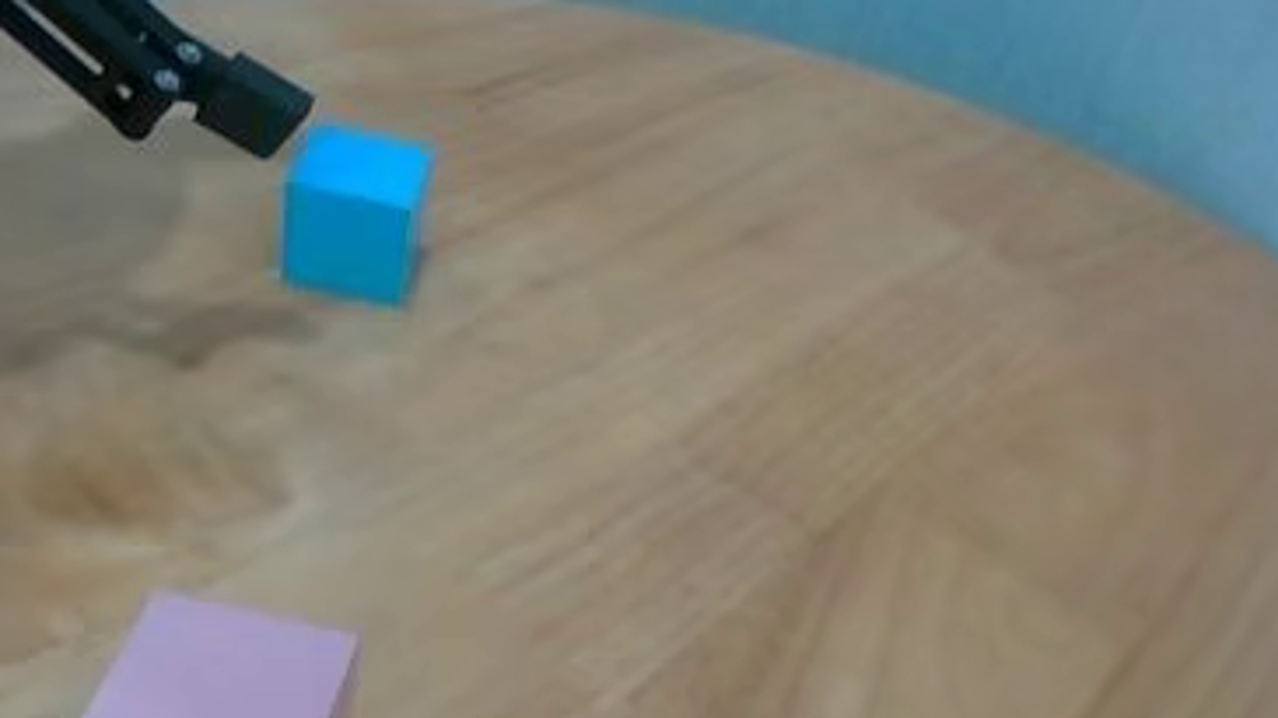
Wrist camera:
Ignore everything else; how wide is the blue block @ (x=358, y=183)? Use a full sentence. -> Width-wise, the blue block @ (x=358, y=183) comes in at 3.2 cm.
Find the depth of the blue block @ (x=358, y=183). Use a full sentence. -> The blue block @ (x=358, y=183) lies at roughly 33.8 cm from the camera.
